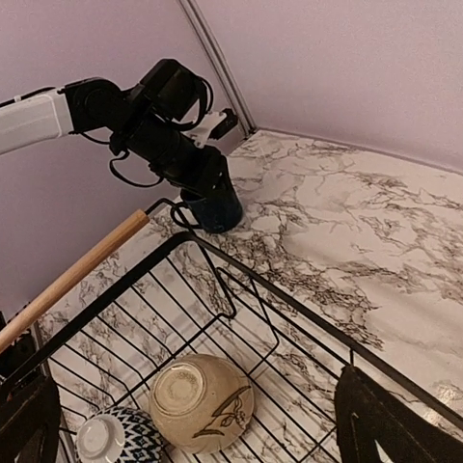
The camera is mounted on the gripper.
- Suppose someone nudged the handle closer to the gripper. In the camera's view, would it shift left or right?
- Right.
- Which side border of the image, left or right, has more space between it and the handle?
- Right.
